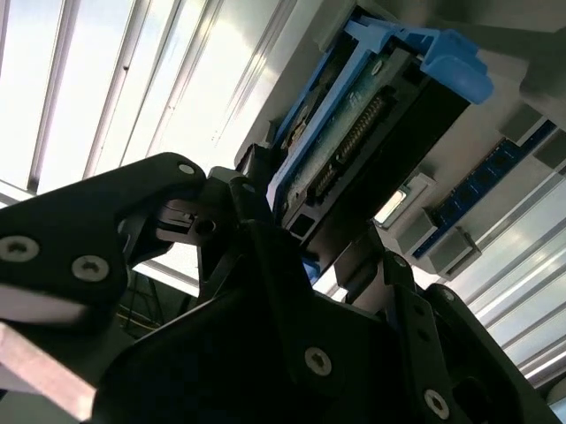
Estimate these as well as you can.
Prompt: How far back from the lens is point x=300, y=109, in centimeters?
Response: 19.5 cm

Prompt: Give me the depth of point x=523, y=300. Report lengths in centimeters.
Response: 33.6 cm

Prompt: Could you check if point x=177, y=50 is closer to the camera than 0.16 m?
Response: no

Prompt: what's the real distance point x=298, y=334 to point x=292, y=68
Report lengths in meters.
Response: 0.199 m

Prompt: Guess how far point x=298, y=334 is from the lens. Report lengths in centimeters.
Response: 6.8 cm

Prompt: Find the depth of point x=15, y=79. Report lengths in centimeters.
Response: 24.8 cm

